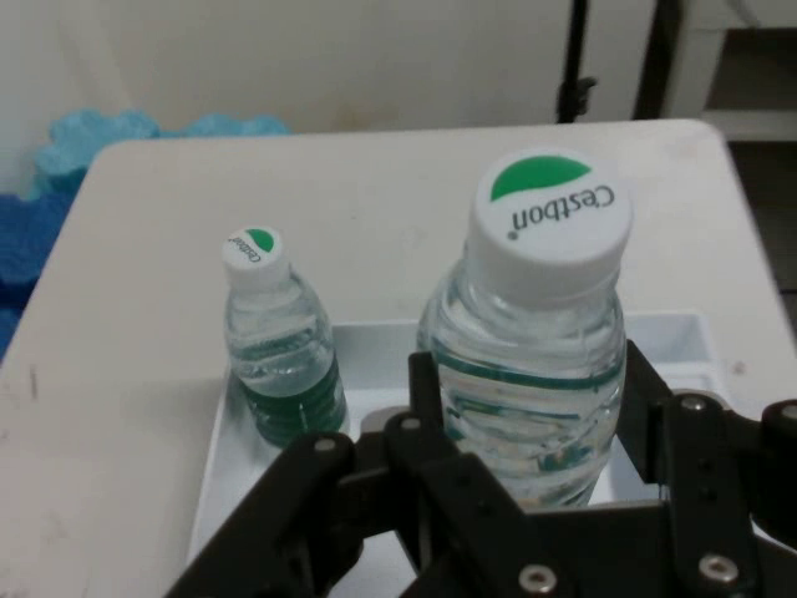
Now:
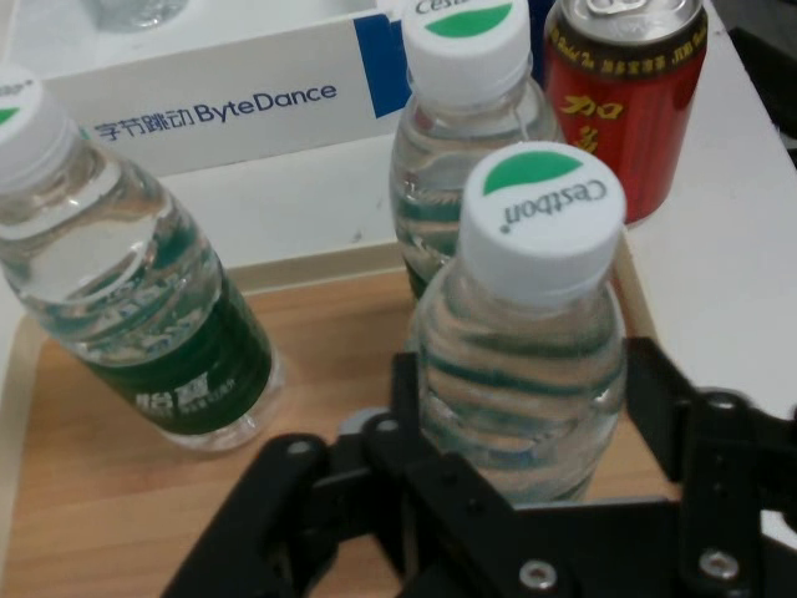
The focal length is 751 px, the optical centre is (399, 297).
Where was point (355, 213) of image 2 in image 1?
out of view
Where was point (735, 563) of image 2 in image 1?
on the gripper
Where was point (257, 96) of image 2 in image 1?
out of view
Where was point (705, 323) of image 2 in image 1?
out of view
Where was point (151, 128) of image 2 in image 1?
out of view
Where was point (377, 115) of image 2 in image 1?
out of view
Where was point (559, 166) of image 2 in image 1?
moved
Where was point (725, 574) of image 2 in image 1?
on the gripper
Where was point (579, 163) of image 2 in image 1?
moved
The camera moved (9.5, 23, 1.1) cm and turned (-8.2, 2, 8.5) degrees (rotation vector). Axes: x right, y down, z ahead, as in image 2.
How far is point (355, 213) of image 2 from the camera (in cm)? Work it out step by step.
Match in image 1: out of view, so can't triangulate
Estimated depth ≈ 40.0 cm
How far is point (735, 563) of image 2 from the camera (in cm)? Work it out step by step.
Match in image 1: it moves with the camera, so can't triangulate
Estimated depth ≈ 9.4 cm
